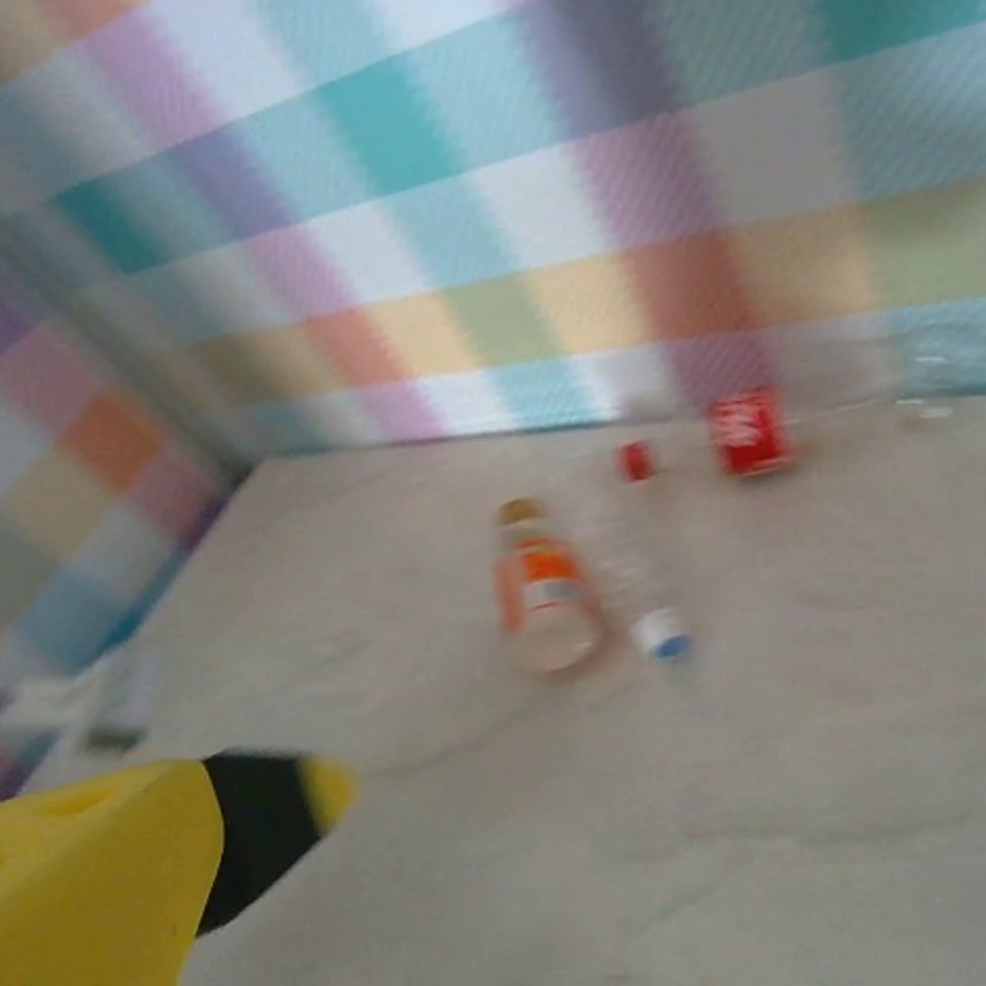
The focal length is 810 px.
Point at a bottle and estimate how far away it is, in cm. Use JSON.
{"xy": [550, 619], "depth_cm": 53.4}
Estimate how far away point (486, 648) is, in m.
0.62
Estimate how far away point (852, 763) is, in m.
0.45
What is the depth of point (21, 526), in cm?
79.8
